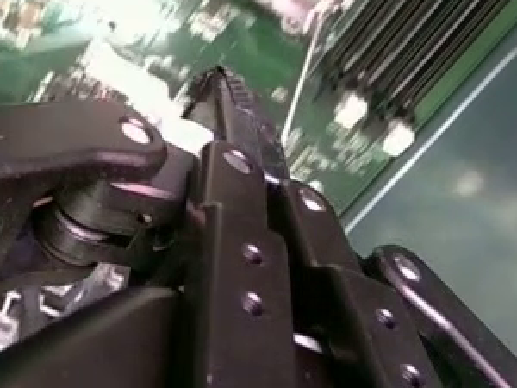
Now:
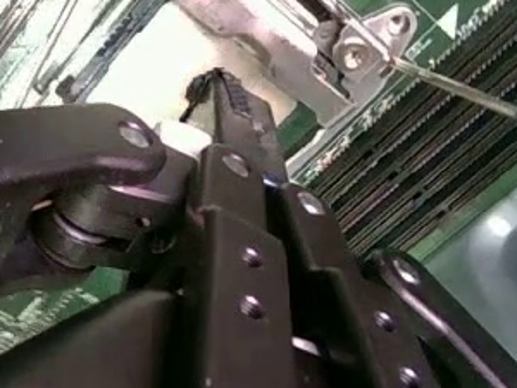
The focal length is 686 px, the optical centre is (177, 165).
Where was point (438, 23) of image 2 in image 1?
out of view
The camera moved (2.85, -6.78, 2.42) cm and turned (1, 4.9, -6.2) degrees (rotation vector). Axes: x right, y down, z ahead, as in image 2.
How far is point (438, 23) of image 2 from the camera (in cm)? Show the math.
In image 1: out of view, so can't triangulate
Depth by eye ≈ 17.2 cm
